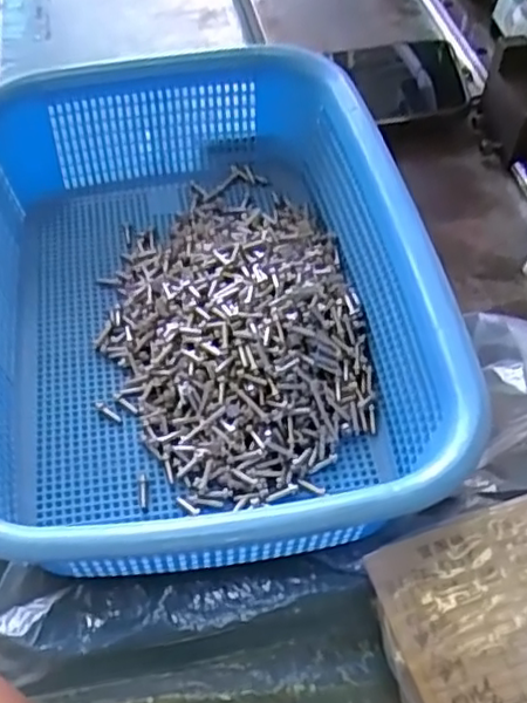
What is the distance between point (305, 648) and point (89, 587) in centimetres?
9.1

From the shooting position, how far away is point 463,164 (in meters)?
0.43

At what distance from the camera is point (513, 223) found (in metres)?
0.41

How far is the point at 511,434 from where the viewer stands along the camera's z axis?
29.4cm

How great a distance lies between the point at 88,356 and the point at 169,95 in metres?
0.16

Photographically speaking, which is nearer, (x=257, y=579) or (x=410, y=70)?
(x=257, y=579)

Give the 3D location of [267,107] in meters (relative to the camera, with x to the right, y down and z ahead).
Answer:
(0.000, -0.137, 0.427)

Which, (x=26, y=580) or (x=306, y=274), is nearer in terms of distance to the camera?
(x=26, y=580)

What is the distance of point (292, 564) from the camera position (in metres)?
0.30

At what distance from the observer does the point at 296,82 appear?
1.355ft

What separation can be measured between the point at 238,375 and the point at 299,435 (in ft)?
0.13

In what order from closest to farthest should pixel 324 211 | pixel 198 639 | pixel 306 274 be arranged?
1. pixel 198 639
2. pixel 306 274
3. pixel 324 211

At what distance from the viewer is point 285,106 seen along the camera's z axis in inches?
16.64

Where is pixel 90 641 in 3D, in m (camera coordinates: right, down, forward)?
(-0.067, 0.113, 0.271)

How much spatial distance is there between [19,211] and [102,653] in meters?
0.25

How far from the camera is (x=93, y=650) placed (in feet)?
0.88

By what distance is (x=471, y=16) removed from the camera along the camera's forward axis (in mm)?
551

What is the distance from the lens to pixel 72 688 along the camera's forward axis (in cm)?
26.6

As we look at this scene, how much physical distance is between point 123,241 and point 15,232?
0.06 meters

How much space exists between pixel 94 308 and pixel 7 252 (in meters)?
0.06

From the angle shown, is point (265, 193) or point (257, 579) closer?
point (257, 579)

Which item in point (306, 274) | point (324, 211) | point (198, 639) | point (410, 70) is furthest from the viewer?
point (410, 70)

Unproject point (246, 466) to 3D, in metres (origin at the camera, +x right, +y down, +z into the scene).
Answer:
(-0.008, 0.051, 0.320)
